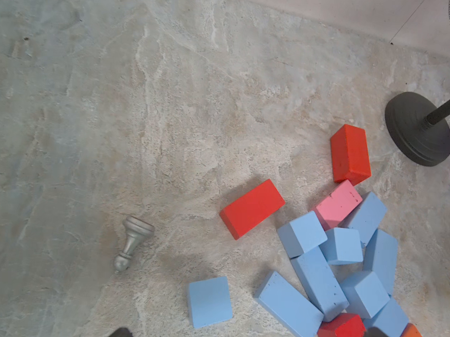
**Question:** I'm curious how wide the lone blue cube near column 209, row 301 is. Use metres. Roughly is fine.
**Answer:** In reality, the lone blue cube near column 209, row 301 is 0.03 m wide.

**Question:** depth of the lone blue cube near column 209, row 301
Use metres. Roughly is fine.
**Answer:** The lone blue cube near column 209, row 301 has a depth from the camera of 0.17 m.

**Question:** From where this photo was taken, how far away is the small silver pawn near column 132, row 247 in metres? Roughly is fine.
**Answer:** The small silver pawn near column 132, row 247 appears at a camera distance of 0.18 m.

